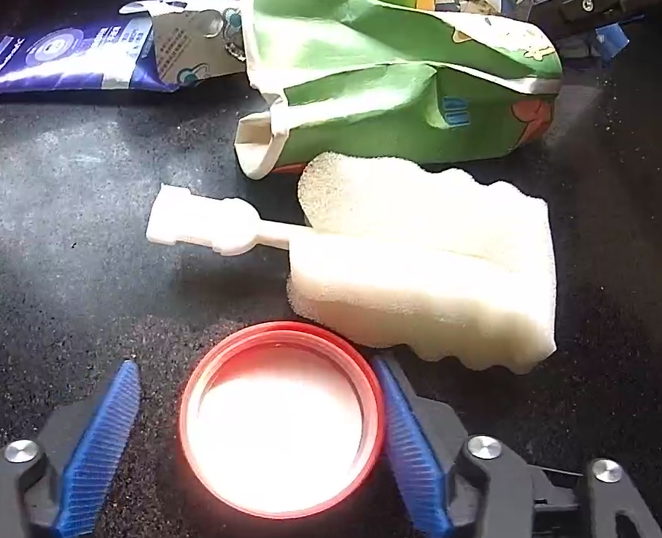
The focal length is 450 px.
Operator: At which pixel can you see a blue tube, and how far away, in cm?
Robot: (72, 61), 16 cm
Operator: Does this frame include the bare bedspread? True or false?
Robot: false
Operator: Point to the white foam brush, then give the depth in cm.
Robot: (421, 264), 11 cm
Operator: Is a red lid visible? True or false?
Robot: true
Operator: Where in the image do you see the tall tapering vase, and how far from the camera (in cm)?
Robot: I can't spot any tall tapering vase.
